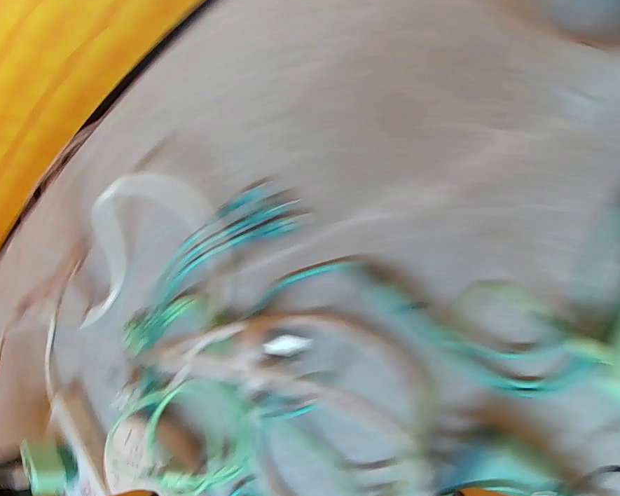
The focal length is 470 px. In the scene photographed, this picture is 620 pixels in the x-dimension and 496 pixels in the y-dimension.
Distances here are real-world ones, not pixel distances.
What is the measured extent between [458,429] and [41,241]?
48.6cm

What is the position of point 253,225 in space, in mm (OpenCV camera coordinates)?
(-36, -14, 300)

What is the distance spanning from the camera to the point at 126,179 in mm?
392

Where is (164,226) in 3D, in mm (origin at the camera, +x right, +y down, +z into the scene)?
(-112, -17, 351)

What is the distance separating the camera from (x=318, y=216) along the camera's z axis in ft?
0.898

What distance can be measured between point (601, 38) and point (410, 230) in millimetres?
153

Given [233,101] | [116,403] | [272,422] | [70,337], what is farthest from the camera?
[70,337]

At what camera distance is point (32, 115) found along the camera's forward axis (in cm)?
44.3

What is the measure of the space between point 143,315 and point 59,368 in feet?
0.545

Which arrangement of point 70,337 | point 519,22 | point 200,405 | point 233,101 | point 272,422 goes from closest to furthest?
1. point 519,22
2. point 272,422
3. point 200,405
4. point 233,101
5. point 70,337

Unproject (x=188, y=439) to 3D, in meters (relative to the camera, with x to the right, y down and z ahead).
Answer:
(-0.086, 0.137, 0.309)

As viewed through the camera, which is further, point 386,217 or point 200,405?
point 200,405

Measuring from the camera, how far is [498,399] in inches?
7.95

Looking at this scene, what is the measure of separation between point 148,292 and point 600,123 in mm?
329

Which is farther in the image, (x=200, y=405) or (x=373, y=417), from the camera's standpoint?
(x=200, y=405)

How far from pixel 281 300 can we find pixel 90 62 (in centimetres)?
33.3

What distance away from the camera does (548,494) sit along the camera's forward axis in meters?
0.164

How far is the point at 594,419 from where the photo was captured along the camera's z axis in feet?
0.570

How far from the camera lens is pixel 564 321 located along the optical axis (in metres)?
0.190

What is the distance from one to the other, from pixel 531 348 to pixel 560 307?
0.076ft

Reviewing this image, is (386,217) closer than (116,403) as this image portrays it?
Yes

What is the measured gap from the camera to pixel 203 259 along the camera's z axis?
0.322m

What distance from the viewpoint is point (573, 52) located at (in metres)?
0.198
